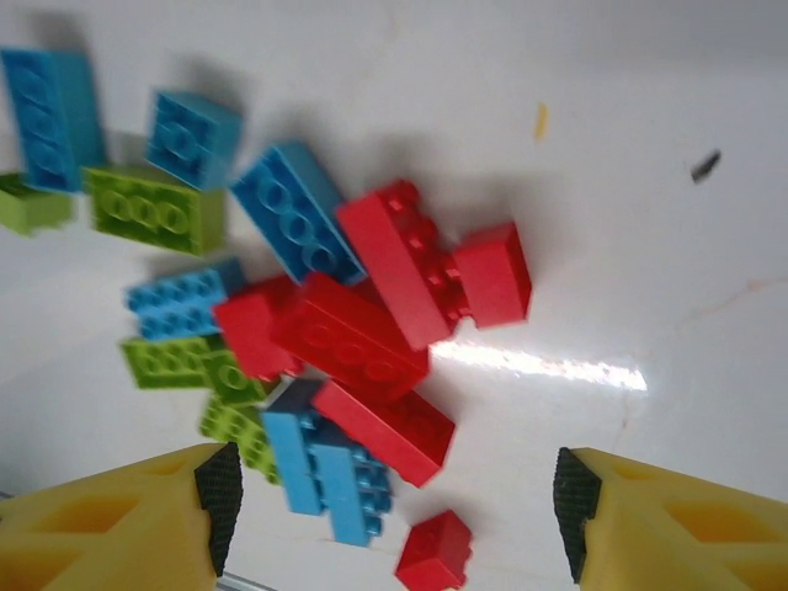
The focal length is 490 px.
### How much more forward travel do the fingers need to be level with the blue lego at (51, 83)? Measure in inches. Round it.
About 7 in

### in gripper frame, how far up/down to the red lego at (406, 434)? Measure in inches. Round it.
Down: 3 in

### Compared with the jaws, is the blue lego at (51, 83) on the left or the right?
Left

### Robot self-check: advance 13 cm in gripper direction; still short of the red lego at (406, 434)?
No

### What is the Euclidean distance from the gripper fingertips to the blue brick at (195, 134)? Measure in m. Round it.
About 0.17 m

